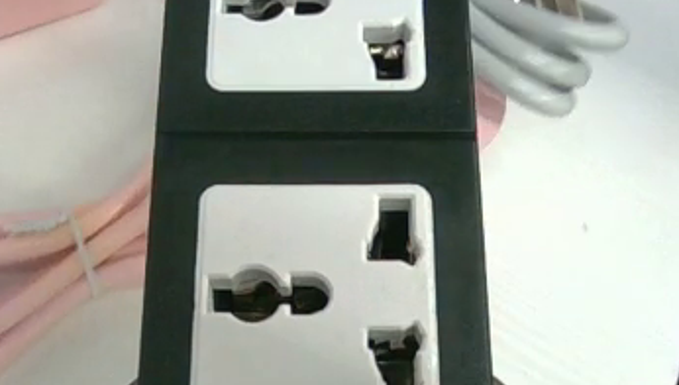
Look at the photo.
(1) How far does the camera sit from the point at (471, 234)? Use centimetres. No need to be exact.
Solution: 12 cm from the camera.
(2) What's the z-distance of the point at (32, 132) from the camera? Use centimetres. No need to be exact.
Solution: The point at (32, 132) sits about 28 cm away.
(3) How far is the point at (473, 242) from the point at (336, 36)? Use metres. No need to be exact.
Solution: It comes to 0.04 m.
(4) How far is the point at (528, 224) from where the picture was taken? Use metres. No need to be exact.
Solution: The depth is 0.31 m.
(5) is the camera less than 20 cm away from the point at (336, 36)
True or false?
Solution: True
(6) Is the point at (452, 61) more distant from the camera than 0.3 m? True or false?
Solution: False
